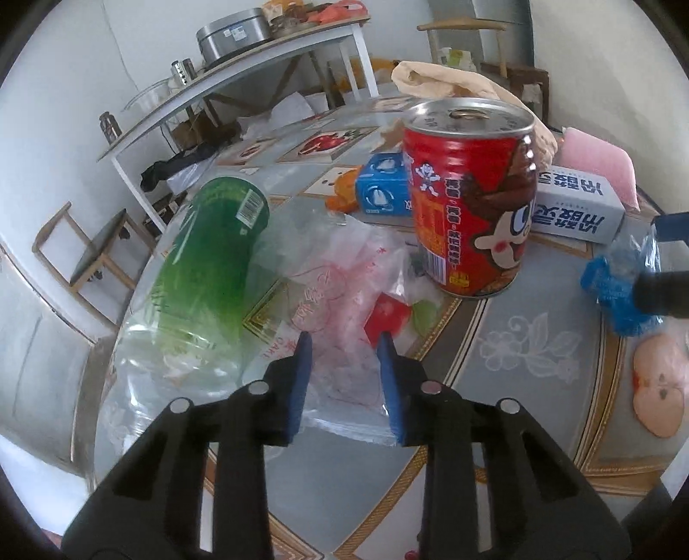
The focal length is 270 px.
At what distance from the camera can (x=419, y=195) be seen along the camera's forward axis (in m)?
0.11

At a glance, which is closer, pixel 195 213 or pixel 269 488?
pixel 269 488

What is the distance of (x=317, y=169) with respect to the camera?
0.31 metres

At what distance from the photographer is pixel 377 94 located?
792 millimetres

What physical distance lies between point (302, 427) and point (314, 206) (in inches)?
7.56

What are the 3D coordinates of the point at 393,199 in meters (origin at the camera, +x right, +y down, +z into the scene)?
(0.035, -0.055, 0.188)

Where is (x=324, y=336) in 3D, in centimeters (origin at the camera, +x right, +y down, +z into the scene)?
(-1.0, 3.0, 12.5)

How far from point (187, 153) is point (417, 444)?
1395mm

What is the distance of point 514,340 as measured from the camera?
4.38 inches

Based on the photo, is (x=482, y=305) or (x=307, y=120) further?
(x=307, y=120)

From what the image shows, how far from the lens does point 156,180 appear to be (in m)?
0.99

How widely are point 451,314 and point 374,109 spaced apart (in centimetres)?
47.3

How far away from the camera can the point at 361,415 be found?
0.10 metres

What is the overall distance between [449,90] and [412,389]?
0.554 ft

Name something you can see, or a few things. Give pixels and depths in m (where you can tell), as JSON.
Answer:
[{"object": "green cup", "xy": [211, 258]}, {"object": "clear plastic bag", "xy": [344, 301]}, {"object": "small blue box", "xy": [383, 185], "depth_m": 0.182}]

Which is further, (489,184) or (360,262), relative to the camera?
(360,262)

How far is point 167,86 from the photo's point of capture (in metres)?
0.79

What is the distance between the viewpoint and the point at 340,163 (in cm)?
29.6
